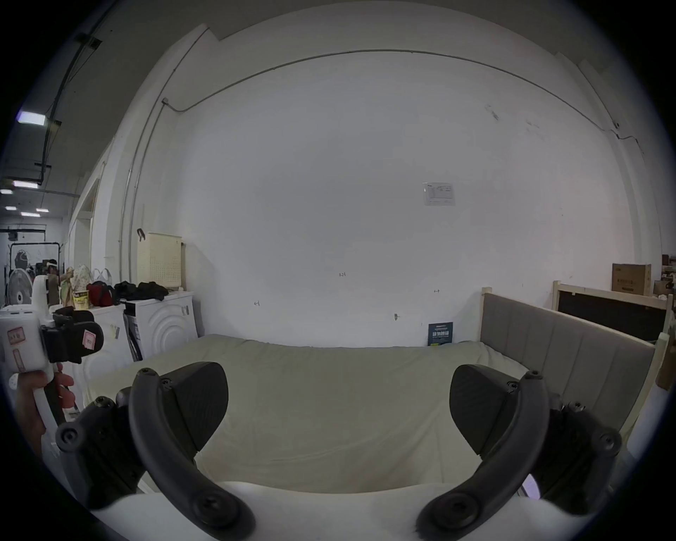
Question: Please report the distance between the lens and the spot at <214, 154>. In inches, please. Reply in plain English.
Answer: The camera is separated from the spot at <214, 154> by 56.9 in.

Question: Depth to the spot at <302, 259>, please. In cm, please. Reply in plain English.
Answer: The estimated depth of the spot at <302, 259> from the camera is 132.8 cm.

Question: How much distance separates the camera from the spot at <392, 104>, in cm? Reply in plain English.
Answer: Looking through the camera, the spot at <392, 104> is about 118.9 cm away.

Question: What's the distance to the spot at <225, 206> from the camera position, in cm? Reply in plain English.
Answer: The estimated depth of the spot at <225, 206> from the camera is 142.8 cm.

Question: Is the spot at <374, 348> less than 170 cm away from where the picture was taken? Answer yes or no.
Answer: Yes

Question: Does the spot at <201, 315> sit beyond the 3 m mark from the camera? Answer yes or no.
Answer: No

